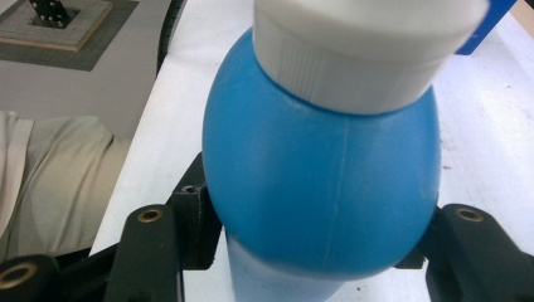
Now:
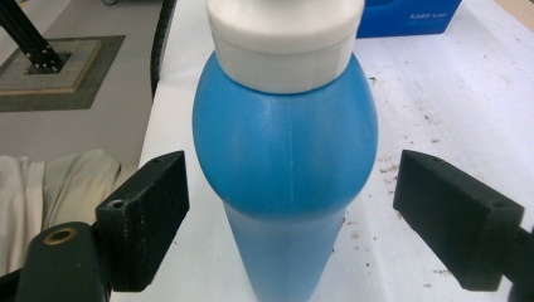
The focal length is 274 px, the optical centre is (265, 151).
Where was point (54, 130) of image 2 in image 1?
[51, 87]
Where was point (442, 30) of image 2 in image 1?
[470, 52]
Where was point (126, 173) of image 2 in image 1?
[119, 146]
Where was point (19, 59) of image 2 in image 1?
[24, 8]
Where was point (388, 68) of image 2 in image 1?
hidden
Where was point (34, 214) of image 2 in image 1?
[14, 175]
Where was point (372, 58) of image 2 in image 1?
hidden
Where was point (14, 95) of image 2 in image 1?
[14, 43]
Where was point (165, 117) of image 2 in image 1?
[168, 96]
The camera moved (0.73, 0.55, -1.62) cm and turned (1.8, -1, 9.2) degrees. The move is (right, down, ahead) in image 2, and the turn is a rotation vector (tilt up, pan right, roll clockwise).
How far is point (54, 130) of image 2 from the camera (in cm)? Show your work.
Match in image 1: (51, 87)
Lens distortion: small
Without the rotation = (51, 87) rotated by (-1.8, 1, -9.2) degrees = (53, 131)
Disparity in x = 53 − 54 = -1 px, too small to triangulate
Estimated depth ≈ 110.0 cm
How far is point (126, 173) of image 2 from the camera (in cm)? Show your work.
Match in image 1: (119, 146)
Lens distortion: small
Without the rotation = (119, 146) rotated by (-1.8, 1, -9.2) degrees = (127, 177)
Disparity in y = 177 − 173 = 4 px, too small to triangulate
Estimated depth ≈ 39.0 cm
